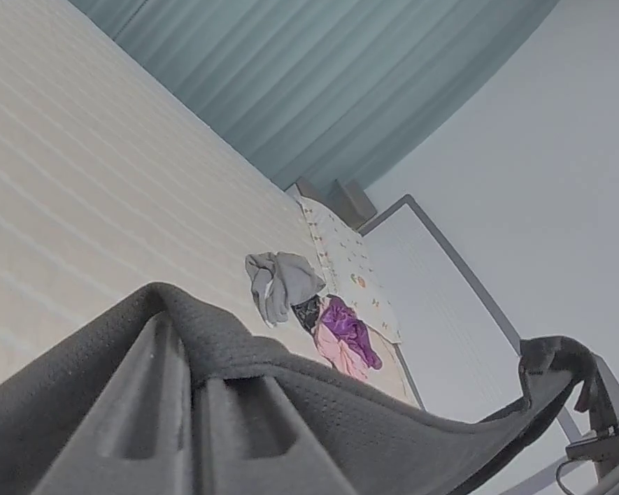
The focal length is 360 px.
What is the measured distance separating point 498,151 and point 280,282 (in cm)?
145.3

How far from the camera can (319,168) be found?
2.164 m

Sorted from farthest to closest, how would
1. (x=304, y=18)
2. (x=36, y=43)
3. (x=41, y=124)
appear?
(x=304, y=18), (x=36, y=43), (x=41, y=124)

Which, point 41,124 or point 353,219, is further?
point 353,219

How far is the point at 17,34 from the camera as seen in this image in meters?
0.610

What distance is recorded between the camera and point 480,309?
59.06 inches

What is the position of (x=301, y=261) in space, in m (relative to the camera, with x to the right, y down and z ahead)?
(-0.020, 0.037, 1.012)

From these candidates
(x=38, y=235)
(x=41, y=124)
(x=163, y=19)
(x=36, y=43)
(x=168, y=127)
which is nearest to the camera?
(x=38, y=235)

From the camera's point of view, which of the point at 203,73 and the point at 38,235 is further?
the point at 203,73

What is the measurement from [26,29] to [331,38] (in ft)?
4.718

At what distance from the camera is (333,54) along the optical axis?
5.645 ft

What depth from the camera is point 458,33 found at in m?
1.827

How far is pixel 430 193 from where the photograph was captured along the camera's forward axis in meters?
1.985

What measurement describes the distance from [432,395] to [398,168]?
1307mm

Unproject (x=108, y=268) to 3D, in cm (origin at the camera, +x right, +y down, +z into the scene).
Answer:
(-32.7, 5.1, 55.3)

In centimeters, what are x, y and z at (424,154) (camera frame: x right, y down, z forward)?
(69.3, -51.4, 214.8)

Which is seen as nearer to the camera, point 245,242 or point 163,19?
point 245,242

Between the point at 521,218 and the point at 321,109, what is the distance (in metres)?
1.119

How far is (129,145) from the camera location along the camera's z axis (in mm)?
815

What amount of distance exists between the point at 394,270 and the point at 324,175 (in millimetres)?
723

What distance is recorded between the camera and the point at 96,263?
0.534 m

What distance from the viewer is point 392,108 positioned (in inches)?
79.75

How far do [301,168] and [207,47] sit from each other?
89.2 cm
